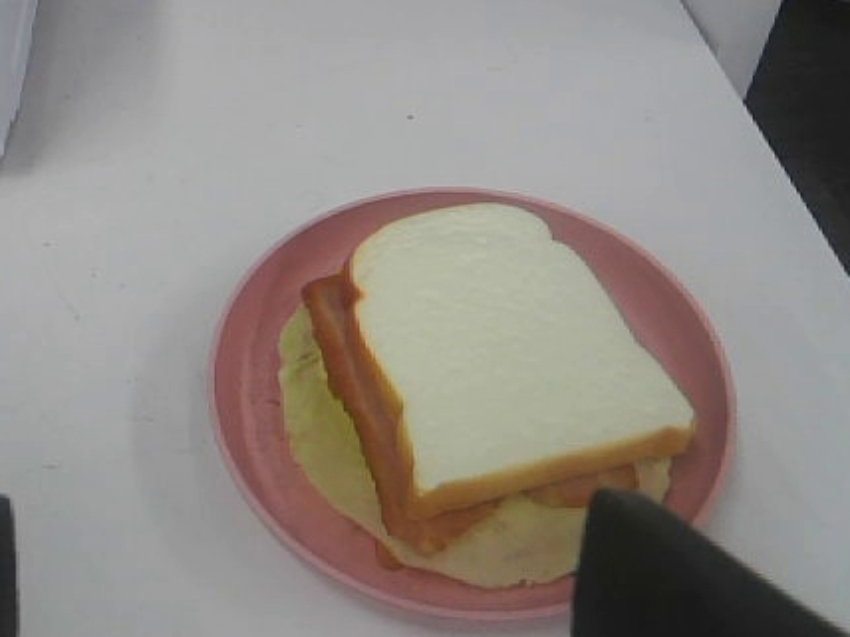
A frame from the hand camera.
How far does the hand need to go straight ahead to be even with the plate seen at (259,407)?
A: 27.4 cm
B: 54.8 cm
C: 109.5 cm
D: 218.7 cm
A: 27.4 cm
State the lateral offset of the plate seen at (259,407) with respect to the gripper tips.
1.0 cm left.
